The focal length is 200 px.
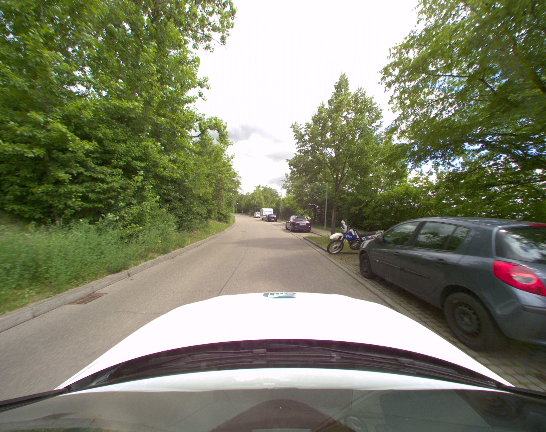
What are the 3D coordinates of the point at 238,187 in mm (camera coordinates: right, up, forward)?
(-5313, 3654, 28166)

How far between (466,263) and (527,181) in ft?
27.7

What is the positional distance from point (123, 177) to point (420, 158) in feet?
32.7

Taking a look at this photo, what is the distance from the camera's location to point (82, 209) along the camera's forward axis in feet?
17.7

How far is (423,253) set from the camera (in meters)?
3.07

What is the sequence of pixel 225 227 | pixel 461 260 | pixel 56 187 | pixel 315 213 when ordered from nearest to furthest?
1. pixel 461 260
2. pixel 56 187
3. pixel 225 227
4. pixel 315 213

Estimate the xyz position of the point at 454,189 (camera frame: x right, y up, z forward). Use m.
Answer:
(7.27, 1.02, 8.35)

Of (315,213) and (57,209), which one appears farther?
(315,213)

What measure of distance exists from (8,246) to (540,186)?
51.9 ft

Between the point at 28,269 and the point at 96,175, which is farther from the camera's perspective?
the point at 96,175

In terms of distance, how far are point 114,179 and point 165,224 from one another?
3.08 metres

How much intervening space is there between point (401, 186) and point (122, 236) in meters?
17.3

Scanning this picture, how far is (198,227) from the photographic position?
11962mm

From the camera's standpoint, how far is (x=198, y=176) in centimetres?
1010

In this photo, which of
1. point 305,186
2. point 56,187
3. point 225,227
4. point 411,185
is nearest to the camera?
point 56,187

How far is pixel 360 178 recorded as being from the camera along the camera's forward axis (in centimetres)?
988

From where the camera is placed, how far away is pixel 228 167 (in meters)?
10.9

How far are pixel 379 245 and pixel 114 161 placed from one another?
25.7 ft

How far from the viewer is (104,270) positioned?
466cm

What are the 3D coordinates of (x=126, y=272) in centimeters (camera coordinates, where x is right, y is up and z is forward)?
(-376, -142, 510)

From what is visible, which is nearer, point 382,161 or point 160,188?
point 160,188

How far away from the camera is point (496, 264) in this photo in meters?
2.15

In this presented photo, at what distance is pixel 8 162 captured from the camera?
4.86 metres
